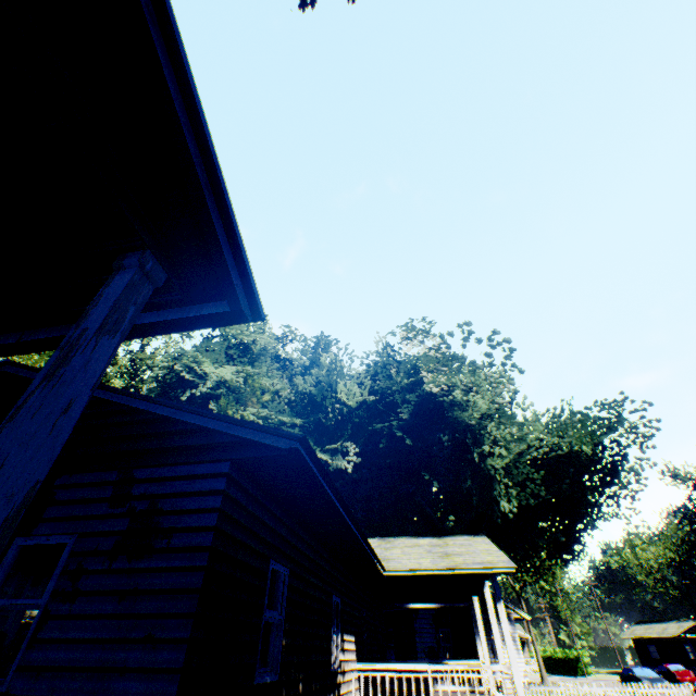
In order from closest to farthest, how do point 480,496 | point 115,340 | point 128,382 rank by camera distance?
point 115,340 → point 480,496 → point 128,382

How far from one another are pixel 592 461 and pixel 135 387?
28492mm

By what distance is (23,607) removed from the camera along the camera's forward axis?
4477 mm

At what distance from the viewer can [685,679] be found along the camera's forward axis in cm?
3447

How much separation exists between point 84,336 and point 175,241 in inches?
40.7

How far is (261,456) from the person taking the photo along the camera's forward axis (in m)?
5.20

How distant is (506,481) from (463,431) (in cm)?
329

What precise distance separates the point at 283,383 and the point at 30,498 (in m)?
26.0

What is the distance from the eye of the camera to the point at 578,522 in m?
20.6

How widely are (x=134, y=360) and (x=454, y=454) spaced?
20558mm

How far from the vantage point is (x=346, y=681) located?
10.2 m

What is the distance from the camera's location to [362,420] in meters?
22.4

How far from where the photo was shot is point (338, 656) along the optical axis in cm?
973

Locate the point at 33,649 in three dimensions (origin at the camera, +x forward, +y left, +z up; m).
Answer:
(4.11, 3.72, -3.56)

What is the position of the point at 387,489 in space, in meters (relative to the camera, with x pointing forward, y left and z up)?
(21.61, -2.46, -8.81)

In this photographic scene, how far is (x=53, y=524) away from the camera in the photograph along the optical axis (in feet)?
16.8

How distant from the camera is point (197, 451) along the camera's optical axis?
5457 mm

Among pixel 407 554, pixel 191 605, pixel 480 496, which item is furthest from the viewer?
pixel 480 496

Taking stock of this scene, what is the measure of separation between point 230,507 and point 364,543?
5114mm

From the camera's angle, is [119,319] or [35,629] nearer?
[119,319]

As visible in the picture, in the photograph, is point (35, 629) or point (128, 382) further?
point (128, 382)

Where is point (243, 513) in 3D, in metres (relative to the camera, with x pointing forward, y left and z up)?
(5.42, 1.64, -2.58)

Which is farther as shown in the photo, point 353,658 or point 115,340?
point 353,658
